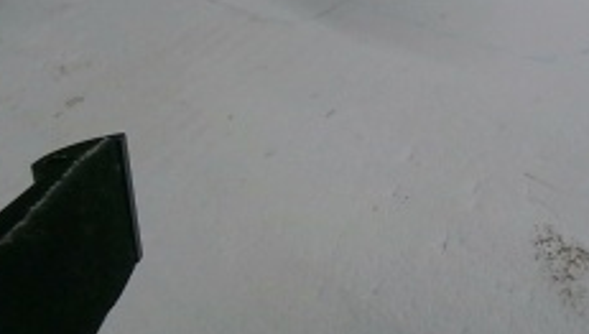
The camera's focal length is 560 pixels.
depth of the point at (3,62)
31.0 centimetres
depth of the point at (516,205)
18.5 centimetres
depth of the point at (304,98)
24.4 centimetres
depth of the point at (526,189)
18.8 centimetres
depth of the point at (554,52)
23.7 centimetres
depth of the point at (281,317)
17.3 centimetres
